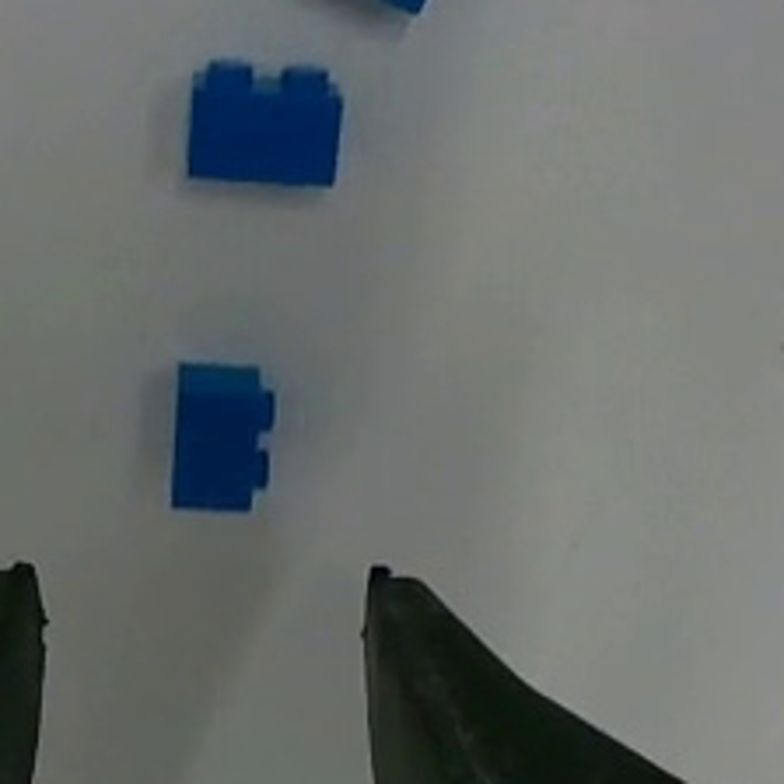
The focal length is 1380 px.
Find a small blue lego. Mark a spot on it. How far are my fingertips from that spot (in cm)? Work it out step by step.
Where the fingertips would meet: pixel (199, 613), depth ~ 14.9 cm
Small blue lego: pixel (222, 467), depth ~ 16.2 cm
Ahead = object depth - fingertip depth = 16.2 - 14.9 = 1.3 cm
Right of the fingertips ~ 0.2 cm
Down from the fingertips ~ -1.6 cm
Straight-line distance = sqrt(ahead**2 + right**2 + down**2) = sqrt(1.3**2 + 0.2**2 + (-1.6)**2) = 2.1 cm
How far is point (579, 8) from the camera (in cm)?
14.3
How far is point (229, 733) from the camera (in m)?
0.185
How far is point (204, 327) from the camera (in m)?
0.159
